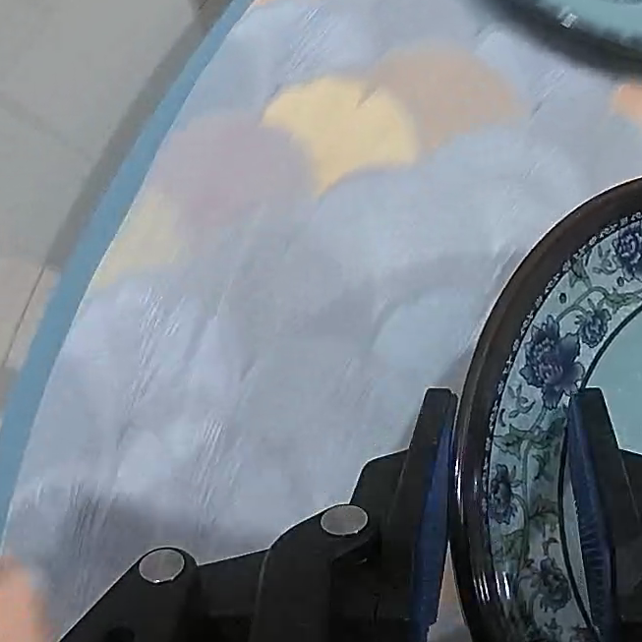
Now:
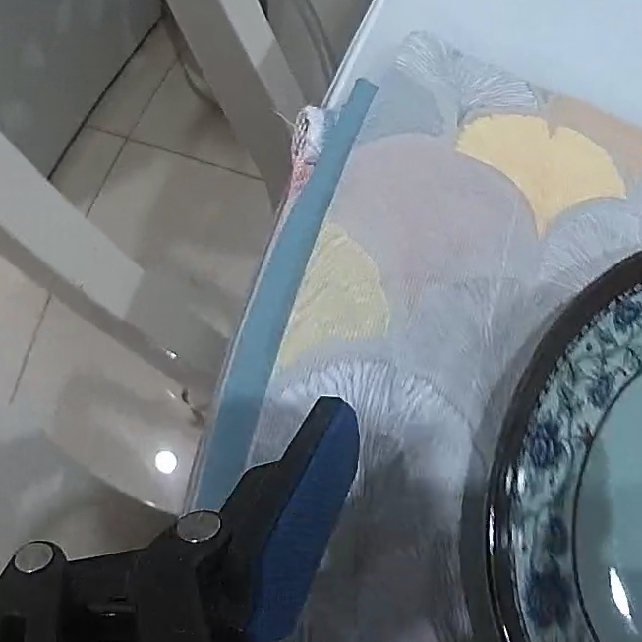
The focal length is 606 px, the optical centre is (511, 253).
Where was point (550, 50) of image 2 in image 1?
out of view
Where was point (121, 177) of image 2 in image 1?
hidden
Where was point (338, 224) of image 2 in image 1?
out of view
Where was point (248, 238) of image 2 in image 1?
hidden
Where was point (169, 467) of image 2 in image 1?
hidden
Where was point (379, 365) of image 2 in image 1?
out of view
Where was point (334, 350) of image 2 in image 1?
out of view
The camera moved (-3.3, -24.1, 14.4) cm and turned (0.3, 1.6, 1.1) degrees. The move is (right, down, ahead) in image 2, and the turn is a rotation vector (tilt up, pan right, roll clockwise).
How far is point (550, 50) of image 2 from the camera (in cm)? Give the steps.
Same point in image 1: out of view, so can't triangulate
Depth by eye ≈ 23.3 cm
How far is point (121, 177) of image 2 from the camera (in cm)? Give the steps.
Same point in image 1: hidden, so can't triangulate
Depth by eye ≈ 86.9 cm
